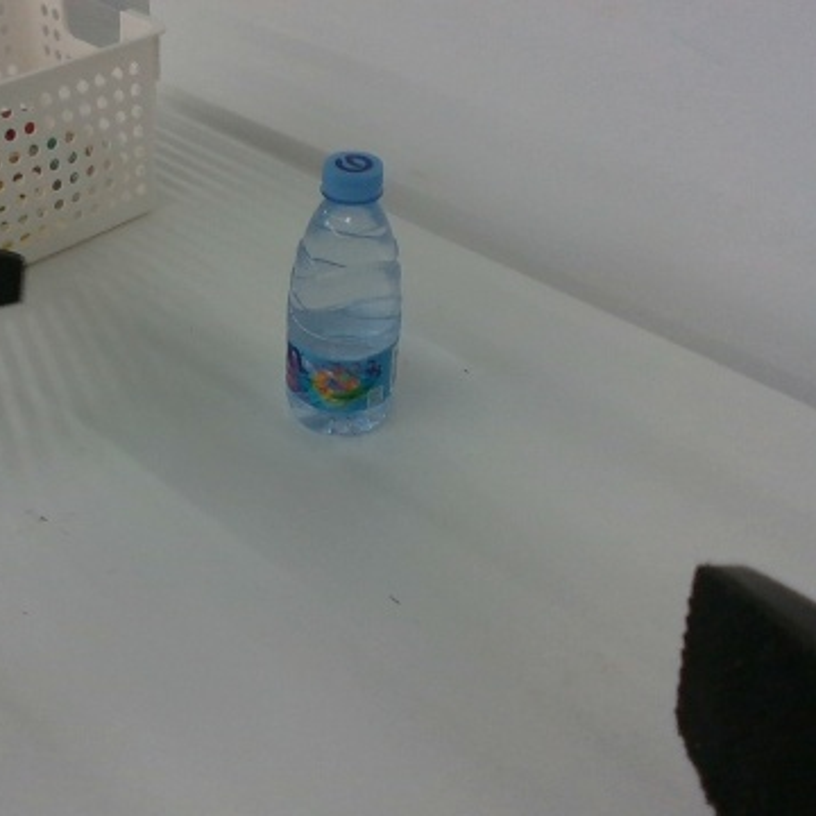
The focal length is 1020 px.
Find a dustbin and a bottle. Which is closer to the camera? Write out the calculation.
Dustbin: pixel (39, 125), depth: about 70.2 cm
Bottle: pixel (341, 307), depth: about 55.3 cm
Comparison: 55.3 < 70.2
Closer to the camera: bottle
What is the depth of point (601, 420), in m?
0.628
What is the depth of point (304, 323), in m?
0.572
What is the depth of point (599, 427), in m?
0.622
